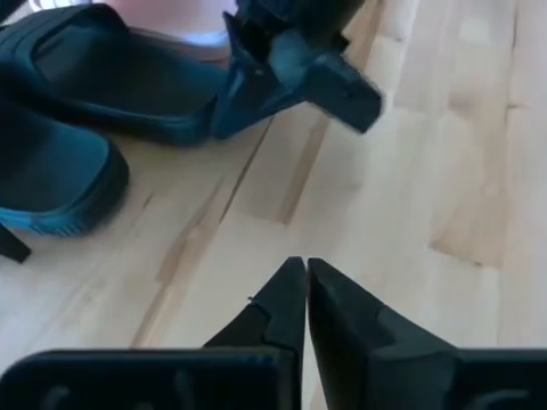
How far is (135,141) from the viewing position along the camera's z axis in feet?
0.950

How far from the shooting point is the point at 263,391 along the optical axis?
1.38 inches

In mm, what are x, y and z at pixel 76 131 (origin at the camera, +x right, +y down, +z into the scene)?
(-139, -52, 259)

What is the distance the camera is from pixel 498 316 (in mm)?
212

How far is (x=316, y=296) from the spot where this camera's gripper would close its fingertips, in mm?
23

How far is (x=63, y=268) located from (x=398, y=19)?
1.229 ft

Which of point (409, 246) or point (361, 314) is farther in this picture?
point (409, 246)

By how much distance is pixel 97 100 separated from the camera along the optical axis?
0.276 metres

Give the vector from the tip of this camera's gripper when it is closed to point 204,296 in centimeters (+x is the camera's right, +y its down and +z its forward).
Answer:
(-5.1, 3.5, 11.2)

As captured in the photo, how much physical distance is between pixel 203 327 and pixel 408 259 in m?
0.132

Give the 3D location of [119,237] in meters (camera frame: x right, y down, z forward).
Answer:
(-0.102, 0.022, 0.244)

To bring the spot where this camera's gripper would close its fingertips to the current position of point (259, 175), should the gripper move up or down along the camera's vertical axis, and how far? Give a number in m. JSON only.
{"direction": "up", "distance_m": 0.041}

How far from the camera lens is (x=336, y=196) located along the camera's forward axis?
25.9cm

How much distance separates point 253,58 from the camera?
0.220m

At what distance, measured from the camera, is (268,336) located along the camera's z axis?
6.1 cm

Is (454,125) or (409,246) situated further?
(454,125)

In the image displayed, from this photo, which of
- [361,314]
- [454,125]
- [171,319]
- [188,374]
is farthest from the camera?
[454,125]

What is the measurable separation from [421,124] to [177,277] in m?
0.219

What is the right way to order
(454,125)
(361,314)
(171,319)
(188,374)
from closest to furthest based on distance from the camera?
(188,374)
(361,314)
(171,319)
(454,125)

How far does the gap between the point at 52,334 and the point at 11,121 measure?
162 millimetres

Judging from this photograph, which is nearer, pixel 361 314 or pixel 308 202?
pixel 361 314

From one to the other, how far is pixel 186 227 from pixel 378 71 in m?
0.221

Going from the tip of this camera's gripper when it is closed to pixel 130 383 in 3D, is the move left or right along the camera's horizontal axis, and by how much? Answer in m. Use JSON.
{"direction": "left", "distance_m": 0.023}

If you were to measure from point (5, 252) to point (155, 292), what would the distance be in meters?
0.096

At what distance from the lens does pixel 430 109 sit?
30.4 cm

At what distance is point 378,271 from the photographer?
22.8 centimetres

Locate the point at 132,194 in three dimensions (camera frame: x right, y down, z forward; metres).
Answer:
(-0.100, -0.008, 0.263)
